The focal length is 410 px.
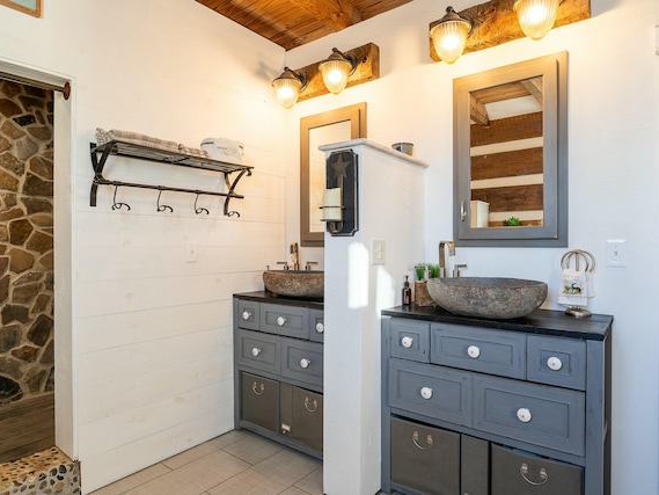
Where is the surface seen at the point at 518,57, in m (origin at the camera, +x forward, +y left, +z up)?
(2.09, -0.97, 0.98)

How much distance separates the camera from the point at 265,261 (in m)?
2.96

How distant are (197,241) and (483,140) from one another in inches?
68.9

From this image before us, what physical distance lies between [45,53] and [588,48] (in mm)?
2522

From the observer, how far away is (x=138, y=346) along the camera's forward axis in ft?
7.34

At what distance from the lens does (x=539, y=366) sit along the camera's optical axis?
1.56m

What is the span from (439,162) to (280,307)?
1.26 m

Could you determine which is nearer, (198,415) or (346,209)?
(346,209)

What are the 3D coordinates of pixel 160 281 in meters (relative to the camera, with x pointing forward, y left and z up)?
(2.34, 0.96, -0.19)

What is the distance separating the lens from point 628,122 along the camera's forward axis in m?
1.81

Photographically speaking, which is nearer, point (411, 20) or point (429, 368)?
point (429, 368)

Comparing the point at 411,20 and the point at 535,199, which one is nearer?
the point at 535,199

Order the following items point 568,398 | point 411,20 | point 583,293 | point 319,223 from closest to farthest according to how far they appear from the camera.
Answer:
point 568,398, point 583,293, point 411,20, point 319,223

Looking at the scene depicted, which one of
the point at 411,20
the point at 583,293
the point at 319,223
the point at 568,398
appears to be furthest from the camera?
the point at 319,223

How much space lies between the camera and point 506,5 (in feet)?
6.68

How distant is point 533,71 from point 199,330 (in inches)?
92.3

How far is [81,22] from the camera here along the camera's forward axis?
202 centimetres

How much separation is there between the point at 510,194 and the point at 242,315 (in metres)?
1.76

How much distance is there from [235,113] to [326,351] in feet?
5.59

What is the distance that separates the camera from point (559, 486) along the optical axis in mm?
1525

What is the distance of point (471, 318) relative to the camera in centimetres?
175

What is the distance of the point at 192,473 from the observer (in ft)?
7.24

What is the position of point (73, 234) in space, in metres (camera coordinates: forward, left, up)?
(2.01, 1.24, 0.06)
